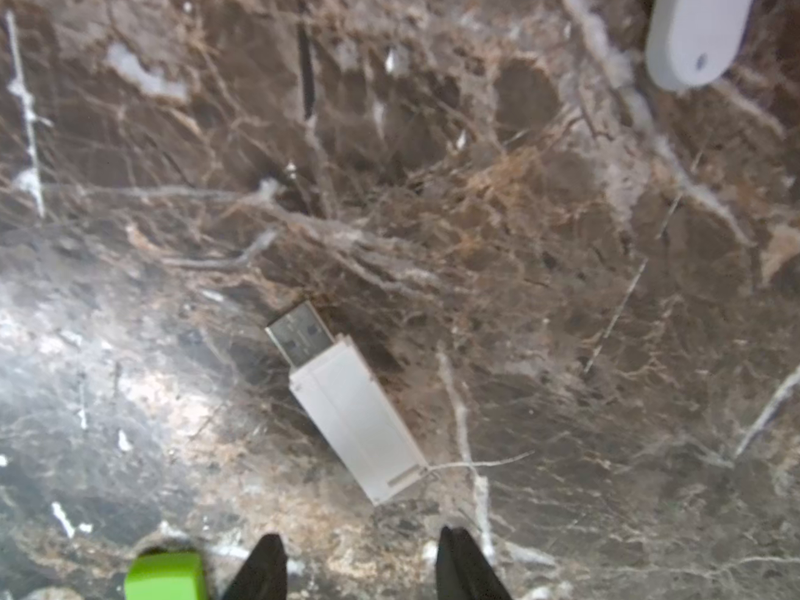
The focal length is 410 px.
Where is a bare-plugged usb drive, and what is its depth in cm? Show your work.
Position in the image: (335, 386)
Edges: (287, 312), (402, 489)
Span in pixels = √((402 - 287)² + (489 - 312)²) = 211 px
Real span ≈ 5.3 cm
Depth = focal length × real span / span in pixels = 410 × 5.3 / 211 = 10.3 cm
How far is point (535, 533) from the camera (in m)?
0.13
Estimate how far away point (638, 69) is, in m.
0.09
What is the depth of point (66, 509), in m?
0.11
